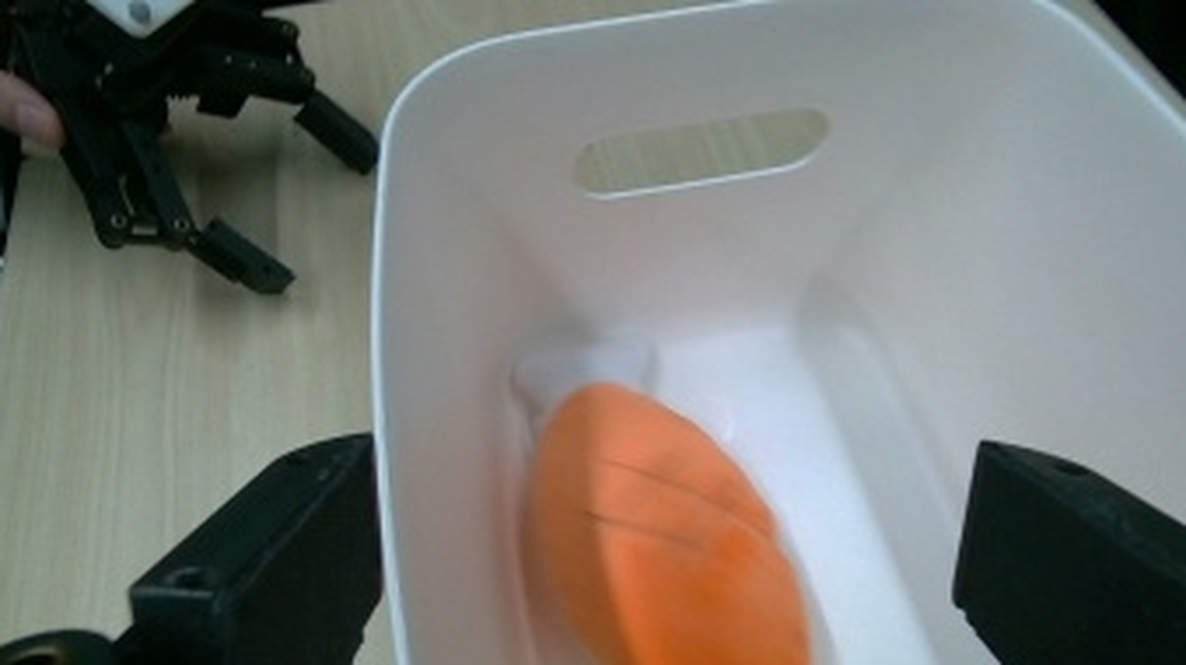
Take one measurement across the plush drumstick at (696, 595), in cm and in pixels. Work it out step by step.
Physical size ≈ 6.8 cm
Edges: (588, 649), (779, 554)
Size in pixels = √((779 - 588)² + (649 - 554)²) = 213 px
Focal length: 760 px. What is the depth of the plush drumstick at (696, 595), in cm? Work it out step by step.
Depth = focal length · physical size / size in pixels = 760 · 6.8 / 213 = 24.3 cm
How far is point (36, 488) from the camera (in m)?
0.304
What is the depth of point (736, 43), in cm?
22.1
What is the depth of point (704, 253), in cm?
29.2
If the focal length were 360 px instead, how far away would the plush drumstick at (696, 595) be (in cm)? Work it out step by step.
Depth = focal length · physical size / size in pixels = 360 · 6.8 / 213 = 11.5 cm
